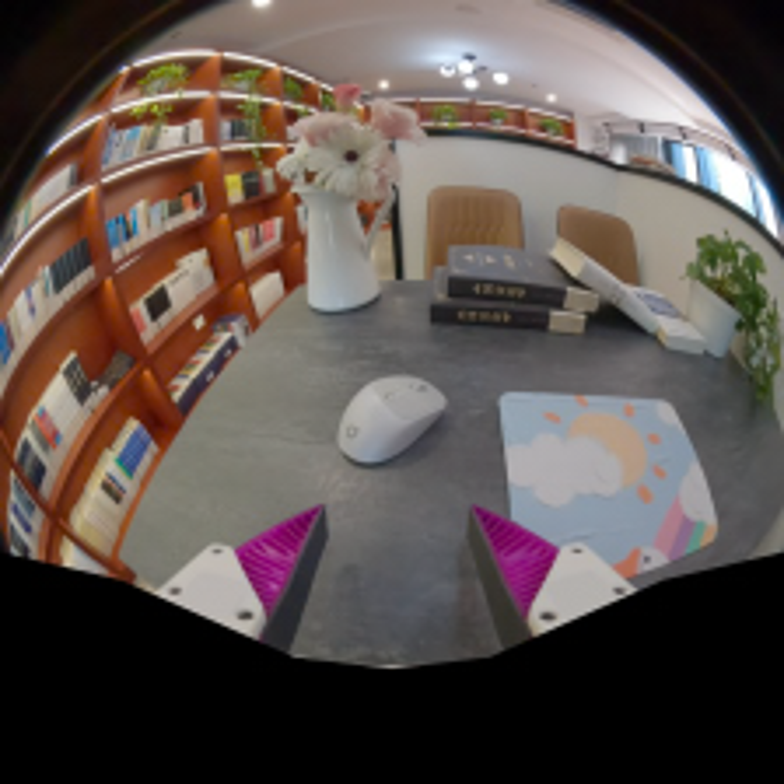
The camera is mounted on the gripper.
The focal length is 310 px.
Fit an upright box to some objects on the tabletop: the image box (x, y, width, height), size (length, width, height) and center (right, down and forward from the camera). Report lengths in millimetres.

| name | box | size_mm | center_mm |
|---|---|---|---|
| white computer mouse | [336, 374, 112, 92] | [96, 56, 40] | [-1, 24, 269] |

